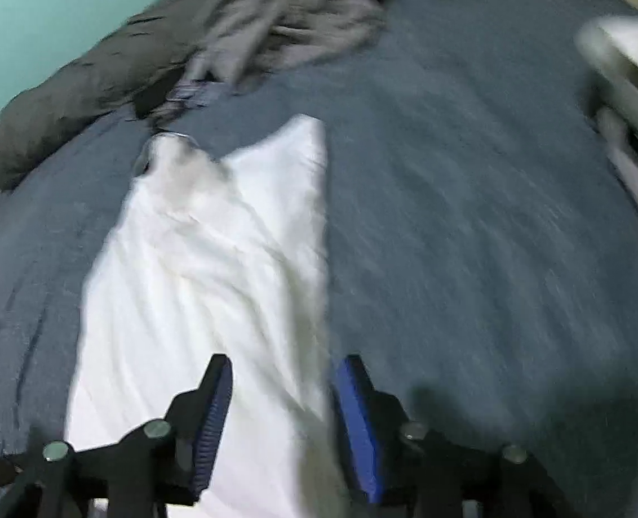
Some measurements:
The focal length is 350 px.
Looking through the camera, the folded white cotton garment @ (202,285) is about 251 mm away.
Seen from the camera, the point at (389,245) lies at a depth of 222 mm.
Seen from the camera, the point at (216,32) lies at a depth of 474 mm.
Seen from the camera, the point at (397,431) lies at a depth of 77 mm.
The distance between the lens and the point at (22,184) is 795 mm.
